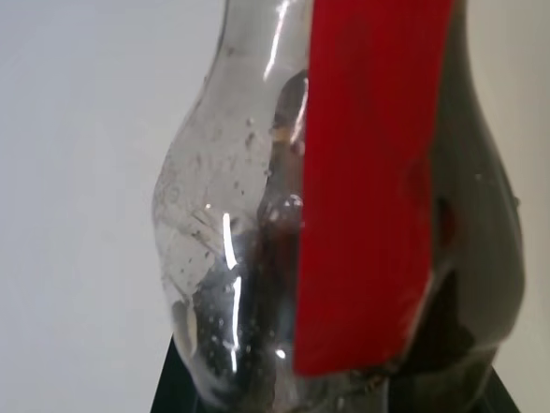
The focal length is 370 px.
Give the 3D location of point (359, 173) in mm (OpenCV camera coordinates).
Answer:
(29, -11, 126)

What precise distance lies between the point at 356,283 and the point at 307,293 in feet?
0.064

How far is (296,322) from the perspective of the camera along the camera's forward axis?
74 mm

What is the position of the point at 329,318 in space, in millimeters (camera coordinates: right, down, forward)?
(12, 24, 80)

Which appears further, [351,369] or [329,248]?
[329,248]

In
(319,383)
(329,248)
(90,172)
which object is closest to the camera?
(319,383)

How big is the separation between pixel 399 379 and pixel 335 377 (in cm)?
1.3

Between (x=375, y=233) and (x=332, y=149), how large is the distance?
3.1 cm

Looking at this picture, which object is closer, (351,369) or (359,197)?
(351,369)

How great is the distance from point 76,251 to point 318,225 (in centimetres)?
36.3

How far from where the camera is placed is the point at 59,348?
38.7 centimetres

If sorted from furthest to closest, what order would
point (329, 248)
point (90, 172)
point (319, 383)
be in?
1. point (90, 172)
2. point (329, 248)
3. point (319, 383)

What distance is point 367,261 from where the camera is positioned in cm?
10.7

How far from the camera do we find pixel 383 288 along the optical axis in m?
0.105

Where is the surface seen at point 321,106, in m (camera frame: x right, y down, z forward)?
(0.017, -0.036, 0.134)

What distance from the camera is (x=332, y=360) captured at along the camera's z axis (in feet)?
0.229

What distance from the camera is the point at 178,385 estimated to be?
6.3 centimetres

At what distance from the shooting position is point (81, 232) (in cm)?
38.8

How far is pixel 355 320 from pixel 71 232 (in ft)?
1.261

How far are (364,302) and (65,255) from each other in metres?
0.386

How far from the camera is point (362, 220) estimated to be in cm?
11.6

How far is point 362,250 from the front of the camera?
10.9cm

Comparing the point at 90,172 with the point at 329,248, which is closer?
the point at 329,248
